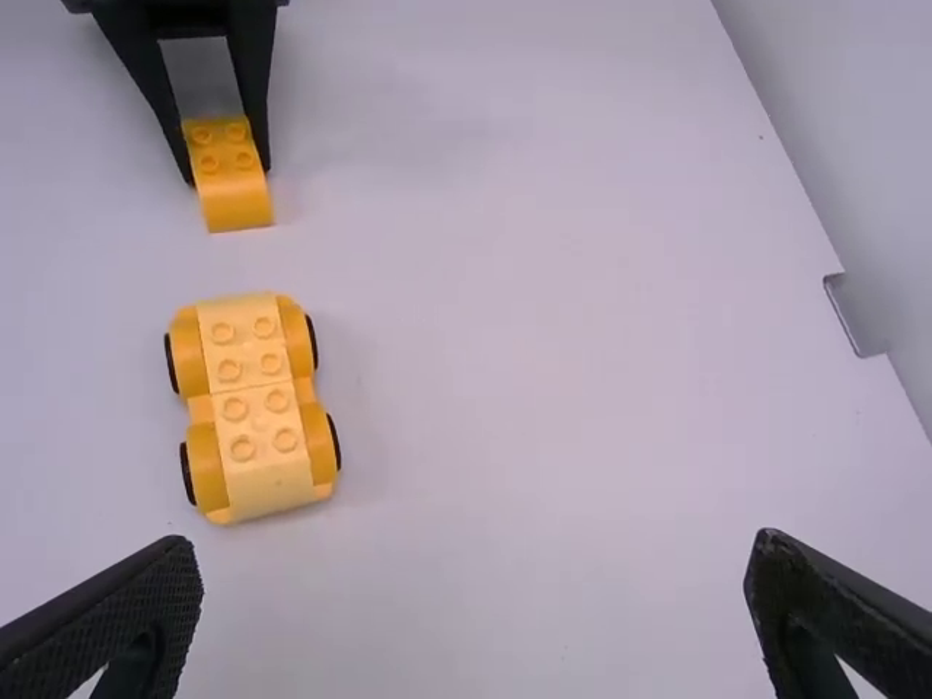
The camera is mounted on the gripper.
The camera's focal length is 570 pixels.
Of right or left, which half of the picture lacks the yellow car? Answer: Right.
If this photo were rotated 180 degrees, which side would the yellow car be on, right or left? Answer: Right.
